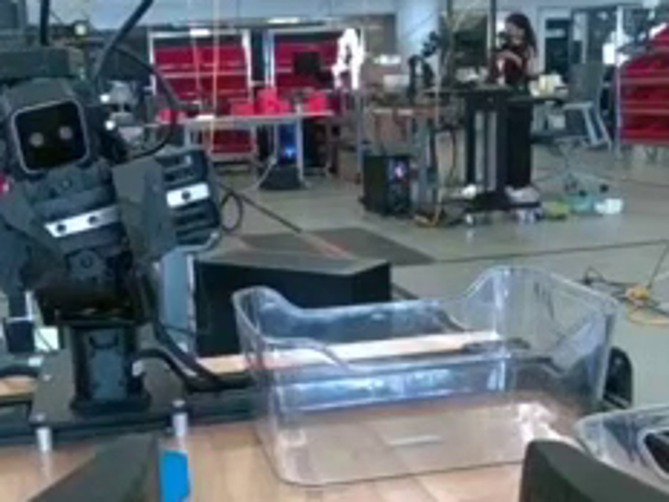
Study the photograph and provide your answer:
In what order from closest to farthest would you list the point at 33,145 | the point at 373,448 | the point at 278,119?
the point at 33,145
the point at 373,448
the point at 278,119

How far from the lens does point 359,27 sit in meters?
5.24

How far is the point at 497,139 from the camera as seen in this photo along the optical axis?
5.20 m

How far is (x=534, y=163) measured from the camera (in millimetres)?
5371

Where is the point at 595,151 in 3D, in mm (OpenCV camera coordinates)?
(1433, -538, 5388)

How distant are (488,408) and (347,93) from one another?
4.55 m

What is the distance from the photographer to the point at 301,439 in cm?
67.9

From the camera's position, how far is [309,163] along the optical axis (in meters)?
5.19

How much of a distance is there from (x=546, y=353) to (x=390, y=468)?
171mm

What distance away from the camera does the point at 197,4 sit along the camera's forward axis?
16.446 feet

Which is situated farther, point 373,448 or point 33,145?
point 373,448

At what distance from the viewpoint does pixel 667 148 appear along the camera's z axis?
530.1cm

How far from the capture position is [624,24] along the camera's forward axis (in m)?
5.29

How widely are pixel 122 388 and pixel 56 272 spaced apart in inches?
8.81

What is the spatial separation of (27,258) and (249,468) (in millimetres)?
224

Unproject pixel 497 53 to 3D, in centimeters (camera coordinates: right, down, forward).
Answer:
(86.6, -105.8, 526.8)

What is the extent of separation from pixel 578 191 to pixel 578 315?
455.5 centimetres

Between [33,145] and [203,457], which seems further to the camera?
[203,457]

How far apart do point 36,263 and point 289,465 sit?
0.23 meters

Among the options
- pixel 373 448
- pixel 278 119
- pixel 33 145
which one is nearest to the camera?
pixel 33 145

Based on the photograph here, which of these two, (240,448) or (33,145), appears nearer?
(33,145)

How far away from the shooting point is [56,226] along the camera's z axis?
1.890 ft

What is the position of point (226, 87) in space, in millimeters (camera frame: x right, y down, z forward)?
(-598, -869, 5089)
